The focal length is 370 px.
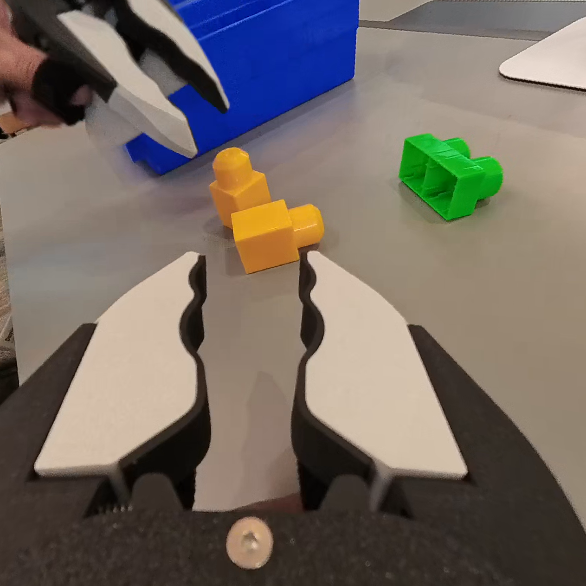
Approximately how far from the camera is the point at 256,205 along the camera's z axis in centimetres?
27.4

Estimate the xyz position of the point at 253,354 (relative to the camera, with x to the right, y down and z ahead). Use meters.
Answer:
(-0.024, 0.035, 0.213)

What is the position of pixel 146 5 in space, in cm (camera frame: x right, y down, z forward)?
(-9.1, -17.8, 21.9)

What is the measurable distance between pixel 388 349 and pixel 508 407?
0.117m

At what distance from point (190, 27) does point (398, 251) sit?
456mm

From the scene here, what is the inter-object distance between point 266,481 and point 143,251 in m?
0.209

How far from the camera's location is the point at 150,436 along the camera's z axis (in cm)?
6.5

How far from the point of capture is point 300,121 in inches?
15.96

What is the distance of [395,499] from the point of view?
65 mm

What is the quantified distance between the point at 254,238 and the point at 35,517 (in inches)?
7.76

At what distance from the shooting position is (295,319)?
22.5 cm

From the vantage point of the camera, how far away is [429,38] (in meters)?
0.493

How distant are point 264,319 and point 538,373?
0.137m

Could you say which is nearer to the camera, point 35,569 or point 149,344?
point 35,569

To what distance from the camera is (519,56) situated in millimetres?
397

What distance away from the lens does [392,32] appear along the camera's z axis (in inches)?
21.31

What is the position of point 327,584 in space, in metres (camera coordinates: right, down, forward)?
(0.004, 0.036, 0.047)

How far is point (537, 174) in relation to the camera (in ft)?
0.903
